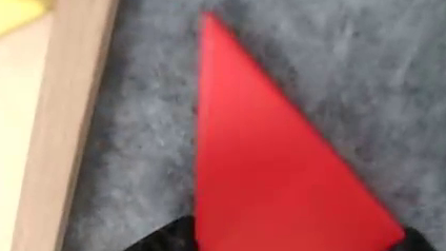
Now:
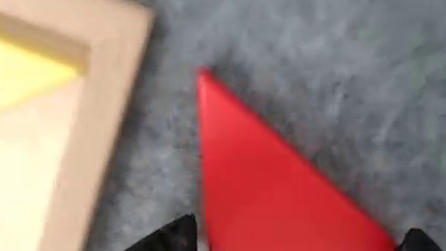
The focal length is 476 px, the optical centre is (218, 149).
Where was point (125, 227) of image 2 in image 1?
[114, 191]
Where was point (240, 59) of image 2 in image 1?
out of view
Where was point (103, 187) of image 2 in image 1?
[86, 145]
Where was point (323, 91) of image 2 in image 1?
[331, 28]
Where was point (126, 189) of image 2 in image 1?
[113, 149]
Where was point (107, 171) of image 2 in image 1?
[89, 127]
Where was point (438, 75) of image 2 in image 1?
out of view
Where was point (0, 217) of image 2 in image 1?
out of view
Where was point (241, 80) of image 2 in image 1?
[236, 18]
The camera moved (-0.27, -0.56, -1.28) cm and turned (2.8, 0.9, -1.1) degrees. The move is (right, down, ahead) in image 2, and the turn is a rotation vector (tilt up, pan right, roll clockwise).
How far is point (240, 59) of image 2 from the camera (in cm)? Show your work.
Match in image 1: out of view, so can't triangulate
Depth: about 10.7 cm
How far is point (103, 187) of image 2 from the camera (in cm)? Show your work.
Match in image 1: (86, 145)
Lens distortion: small
With the camera's turn undone = (86, 145) rotated by (-2.8, -0.9, 1.1) degrees = (78, 166)
Shift in x = 78 - 103 = -25 px
Pixels from centre = 78 - 218 = -140 px
Depth = (focal length * move right - pixels from centre * move ahead) / shift = (476 * (-0.27) - (-140) * (-1.28)) / (-25) = (-128.52 - 179.2) / (-25) = -307.72 / (-25) = 12.3 cm
